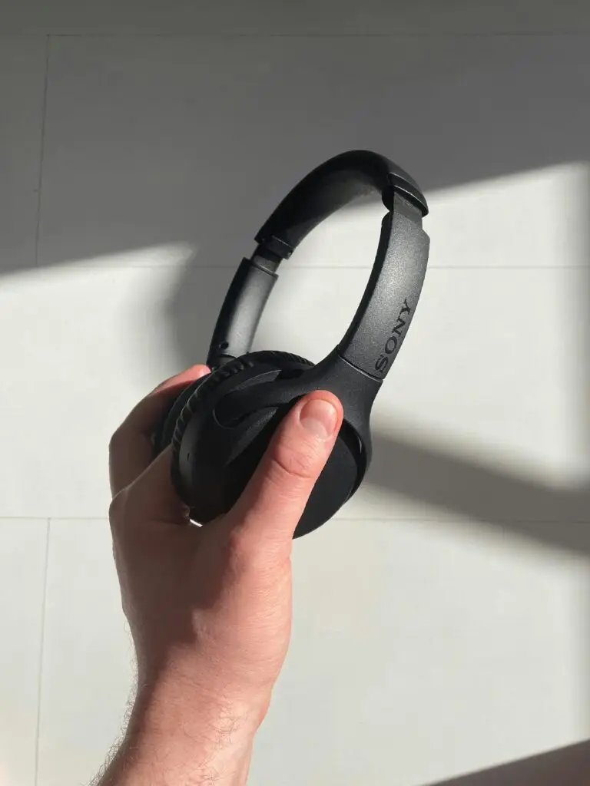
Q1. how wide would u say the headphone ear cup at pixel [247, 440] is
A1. 82 millimetres

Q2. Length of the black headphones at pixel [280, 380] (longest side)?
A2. 179 millimetres

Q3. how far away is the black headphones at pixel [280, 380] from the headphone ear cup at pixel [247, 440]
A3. 32 millimetres

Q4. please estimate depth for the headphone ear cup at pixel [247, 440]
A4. 481 millimetres

